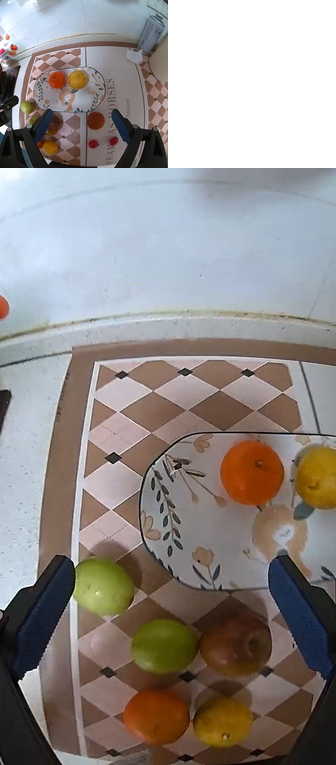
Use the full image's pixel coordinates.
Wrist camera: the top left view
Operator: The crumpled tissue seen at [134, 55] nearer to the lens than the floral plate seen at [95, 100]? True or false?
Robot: false
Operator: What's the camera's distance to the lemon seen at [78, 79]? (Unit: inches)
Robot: 9.1
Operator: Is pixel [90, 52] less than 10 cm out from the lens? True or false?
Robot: false
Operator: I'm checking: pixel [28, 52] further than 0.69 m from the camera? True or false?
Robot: false
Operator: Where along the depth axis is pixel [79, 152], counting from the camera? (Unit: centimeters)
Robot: 20.7
